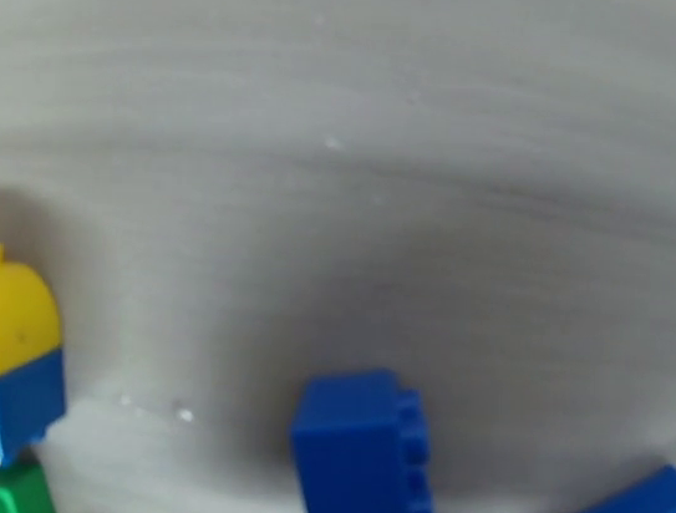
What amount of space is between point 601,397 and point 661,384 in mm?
18

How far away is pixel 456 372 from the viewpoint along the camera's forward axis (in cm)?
11.3

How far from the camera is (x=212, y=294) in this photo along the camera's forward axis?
11.6 cm

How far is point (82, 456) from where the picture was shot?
12.2 cm

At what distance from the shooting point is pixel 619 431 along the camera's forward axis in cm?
11.1

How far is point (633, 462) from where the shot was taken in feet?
0.37

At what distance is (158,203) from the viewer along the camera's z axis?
0.377 feet

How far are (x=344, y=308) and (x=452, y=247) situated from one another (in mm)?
27

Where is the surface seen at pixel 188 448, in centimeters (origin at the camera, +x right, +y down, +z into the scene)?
(-3.8, 4.7, 11.9)

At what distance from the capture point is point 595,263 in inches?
4.30

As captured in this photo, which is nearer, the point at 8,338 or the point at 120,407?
the point at 8,338

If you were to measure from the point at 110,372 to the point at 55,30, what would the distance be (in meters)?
0.09

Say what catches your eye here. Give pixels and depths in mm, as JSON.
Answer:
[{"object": "blue brick", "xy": [365, 477], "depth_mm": 83}]

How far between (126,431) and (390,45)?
0.11m

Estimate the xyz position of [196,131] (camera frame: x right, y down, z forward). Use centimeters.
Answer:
(-3.2, -2.9, 11.3)

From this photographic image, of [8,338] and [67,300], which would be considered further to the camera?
[67,300]

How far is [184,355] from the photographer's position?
11.7cm
